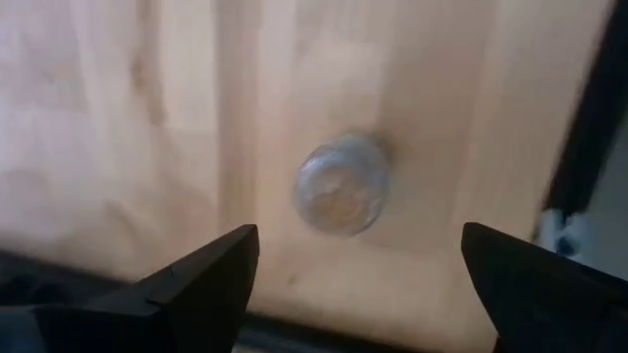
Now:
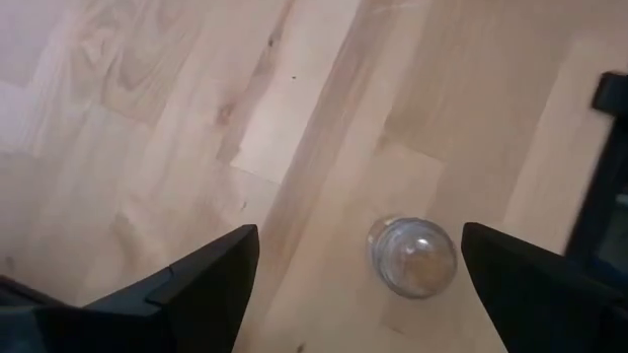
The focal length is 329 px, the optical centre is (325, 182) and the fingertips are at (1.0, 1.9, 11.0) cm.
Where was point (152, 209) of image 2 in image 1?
[126, 187]
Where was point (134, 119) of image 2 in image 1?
[69, 108]
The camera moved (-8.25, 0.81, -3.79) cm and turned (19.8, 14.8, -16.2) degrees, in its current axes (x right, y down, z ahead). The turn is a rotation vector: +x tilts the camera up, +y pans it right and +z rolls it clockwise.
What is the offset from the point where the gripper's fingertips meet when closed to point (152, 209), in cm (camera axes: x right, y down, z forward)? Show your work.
Match in image 1: (126, 187)
Lens distortion: small
Without the rotation = (126, 187) rotated by (-19.8, -14.8, 16.2) degrees = (-36, 232)
Parallax in x = -36 − 152 = -188 px
Pixels from centre = -36 − 325 = -361 px
Depth = (focal length × move right − pixels from centre × move ahead) / parallax = (329 × (-8.25) − (-361) × (-3.79)) / (-188) = (-2714.25 − 1368.19) / (-188) = -4082.44 / (-188) = 21.7 cm
Right of the camera = (x − centre x) × depth / focal length = (152 − 325) × 21.7 / 329 = -11.4 cm
Down from the camera = (y − centre y) × depth / focal length = (209 − 182) × 21.7 / 329 = 1.8 cm
Offset = (right, down, depth) − fingertips = (-11.4, 1.8, 21.7) − (1.0, 1.9, 11.0) = (-12.4, -0.1, 10.7) cm
Between the fingers? no
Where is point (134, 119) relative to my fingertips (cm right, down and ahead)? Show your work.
Match in image 1: (69, 108)
Lens distortion: small
Without the rotation = (69, 108) rotated by (-19.8, -14.8, 16.2) degrees = (-55, 122)
Parallax in x = -55 − 134 = -189 px
Pixels from centre = -55 − 325 = -380 px
Depth = (focal length × move right − pixels from centre × move ahead) / parallax = (329 × (-8.25) − (-380) × (-3.79)) / (-189) = (-2714.25 − 1440.2) / (-189) = -4154.45 / (-189) = 22.0 cm
Right of the camera ≈ -13.0 cm
Down from the camera ≈ -4.3 cm
Offset = (right, down, depth) − fingertips = (-13.0, -4.3, 22.0) − (1.0, 1.9, 11.0) = (-14.0, -6.2, 11.0) cm
Between the fingers? no
